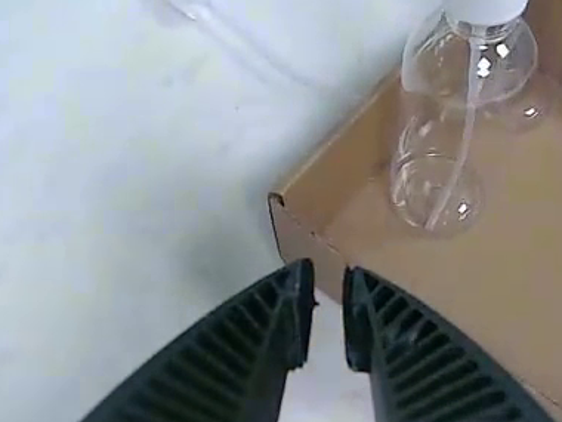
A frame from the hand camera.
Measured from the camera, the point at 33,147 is 332 mm away.
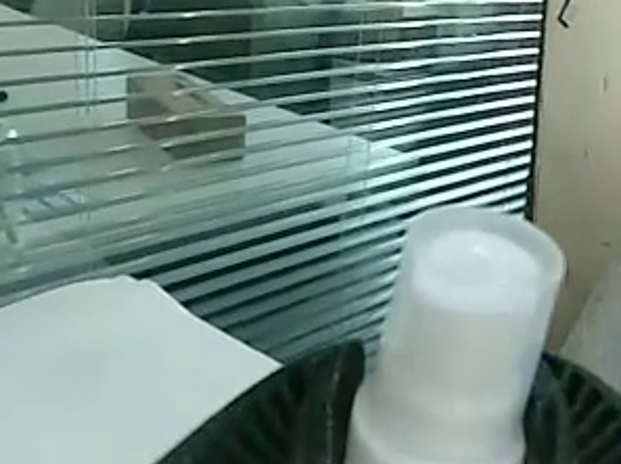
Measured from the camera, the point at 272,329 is 1042 mm away.
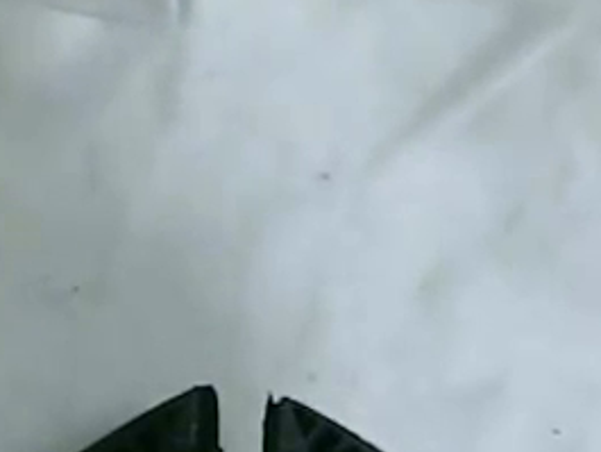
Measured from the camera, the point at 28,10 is 138 mm away.
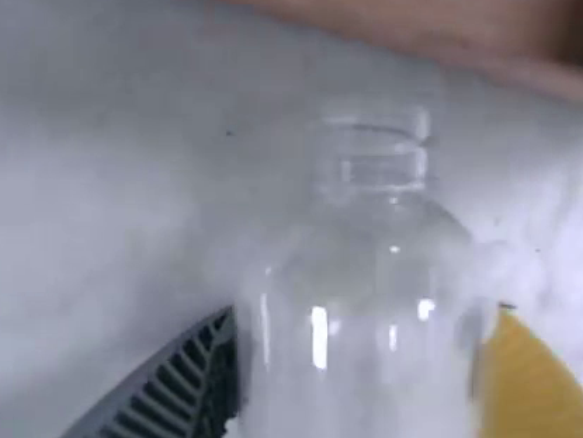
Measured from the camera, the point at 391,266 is 113 mm away.
